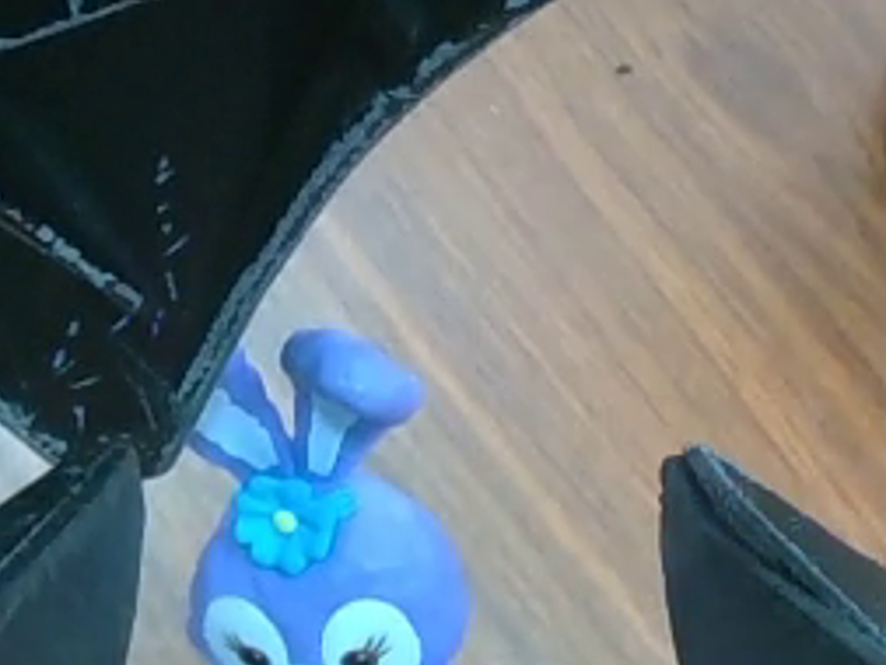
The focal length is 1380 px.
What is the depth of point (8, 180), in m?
0.120
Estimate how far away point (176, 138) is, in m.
0.123
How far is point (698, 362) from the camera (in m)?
0.355
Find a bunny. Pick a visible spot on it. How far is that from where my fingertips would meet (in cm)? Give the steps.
Where the fingertips would meet: at (393, 474), depth ≈ 14.9 cm
Bunny: at (327, 586), depth ≈ 16.9 cm
Forward = object depth − fingertip depth = 16.9 − 14.9 = 2.0 cm
Right of the fingertips ≈ -0.8 cm
Down from the fingertips ≈ 1.6 cm
Straight-line distance = √(forward² + right² + down²) = √(2.0² + (-0.8)² + 1.6²) = 2.7 cm
